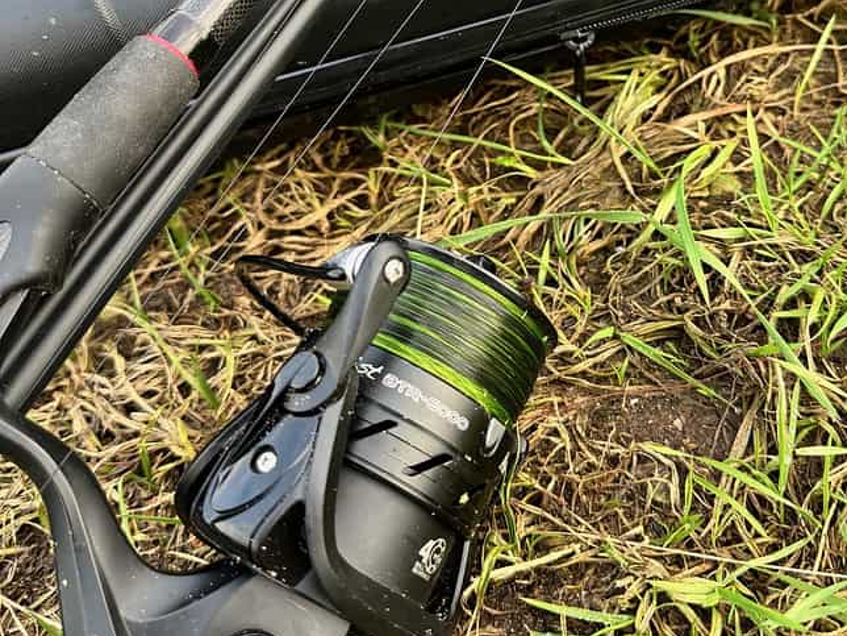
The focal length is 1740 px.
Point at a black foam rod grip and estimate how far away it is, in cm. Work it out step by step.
Location: (117, 117)
Edge pixels: (0, 210), (178, 50)
Apparent size = √((178 - 0)² + (210 - 50)²) = 239 px
Real size ≈ 6.4 cm
Depth = focal length · real size / apparent size = 1740 · 6.4 / 239 = 46.6 cm
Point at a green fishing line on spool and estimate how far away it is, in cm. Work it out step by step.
Location: (467, 331)
Edge pixels: (411, 279), (532, 387)
Apparent size = √((532 - 411)² + (387 - 279)²) = 162 px
Real size ≈ 4.7 cm
Depth = focal length · real size / apparent size = 1740 · 4.7 / 162 = 50.5 cm
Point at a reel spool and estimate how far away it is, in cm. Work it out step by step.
Location: (380, 440)
Edge pixels: (303, 590), (468, 262)
Apparent size = √((468 - 303)² + (590 - 262)²) = 367 px
Real size ≈ 10.0 cm
Depth = focal length · real size / apparent size = 1740 · 10.0 / 367 = 47.4 cm
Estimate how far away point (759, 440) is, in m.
0.537
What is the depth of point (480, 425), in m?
0.491
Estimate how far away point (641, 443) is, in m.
0.546
